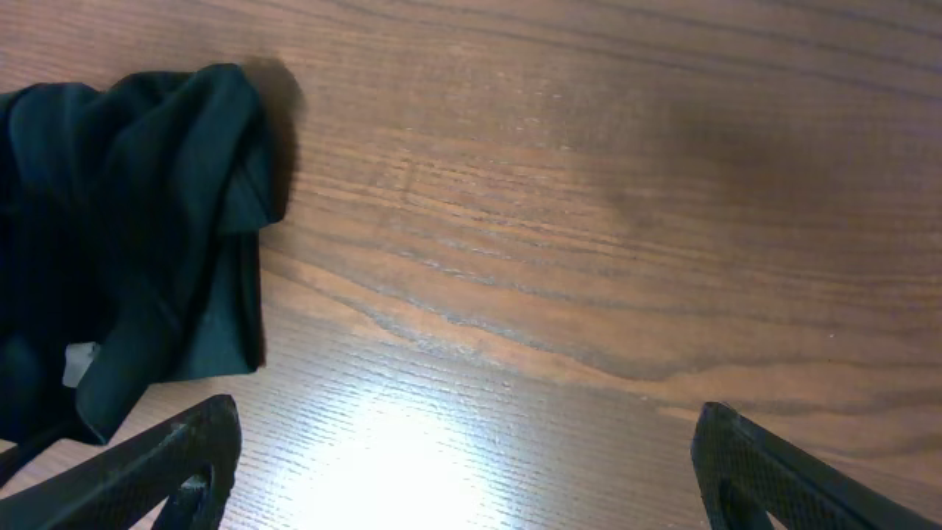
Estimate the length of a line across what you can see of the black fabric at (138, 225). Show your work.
True span ≈ 20.9 cm
Endpoints: (138, 74), (138, 396)
Span in the image = 396 - 74 = 322 px
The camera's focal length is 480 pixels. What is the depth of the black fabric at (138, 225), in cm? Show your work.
Depth = focal length × true span / span in the image = 480 × 20.9 / 322 = 31.2 cm
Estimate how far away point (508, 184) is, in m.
0.28
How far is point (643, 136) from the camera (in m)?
0.27
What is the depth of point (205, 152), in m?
0.29
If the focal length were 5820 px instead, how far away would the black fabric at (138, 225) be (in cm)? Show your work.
Depth = focal length × true span / span in the image = 5820 × 20.9 / 322 = 377.8 cm
